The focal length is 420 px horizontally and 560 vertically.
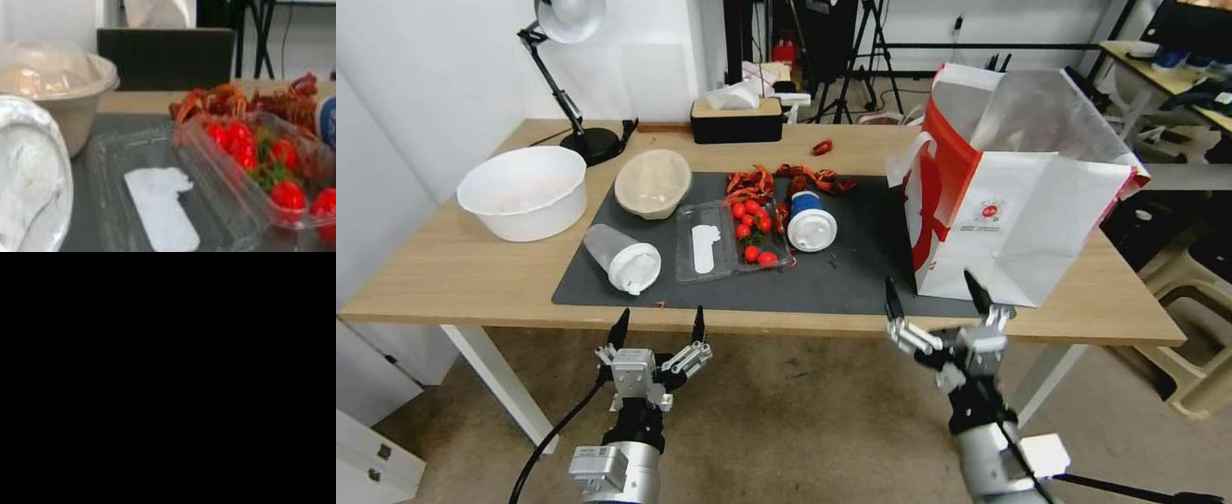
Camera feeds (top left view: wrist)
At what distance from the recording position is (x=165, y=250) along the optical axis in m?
0.280

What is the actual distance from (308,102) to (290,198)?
0.787 ft

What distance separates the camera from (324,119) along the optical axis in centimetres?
43.0

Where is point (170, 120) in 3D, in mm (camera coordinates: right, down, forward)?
(2, -5, 560)

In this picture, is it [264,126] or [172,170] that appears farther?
[264,126]

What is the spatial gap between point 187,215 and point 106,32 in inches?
15.99

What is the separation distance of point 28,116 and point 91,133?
0.874 ft

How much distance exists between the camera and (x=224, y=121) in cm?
44.9

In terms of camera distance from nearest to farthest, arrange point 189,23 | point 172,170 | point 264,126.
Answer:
1. point 172,170
2. point 264,126
3. point 189,23

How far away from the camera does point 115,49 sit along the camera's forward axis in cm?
68.4

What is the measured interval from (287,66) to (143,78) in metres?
2.392

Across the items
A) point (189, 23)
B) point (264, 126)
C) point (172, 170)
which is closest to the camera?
point (172, 170)

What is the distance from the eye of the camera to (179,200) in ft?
1.119

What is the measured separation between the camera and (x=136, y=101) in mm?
640

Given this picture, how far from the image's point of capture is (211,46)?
71.2 cm

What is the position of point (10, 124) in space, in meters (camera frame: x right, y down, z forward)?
(-0.084, -0.001, 0.218)

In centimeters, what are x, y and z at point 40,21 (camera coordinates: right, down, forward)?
(-22.7, -13.8, 73.4)

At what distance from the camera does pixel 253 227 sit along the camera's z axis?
28.8 cm

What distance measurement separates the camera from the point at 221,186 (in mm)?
342

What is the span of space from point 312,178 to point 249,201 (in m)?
0.108

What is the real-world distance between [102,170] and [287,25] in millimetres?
2659
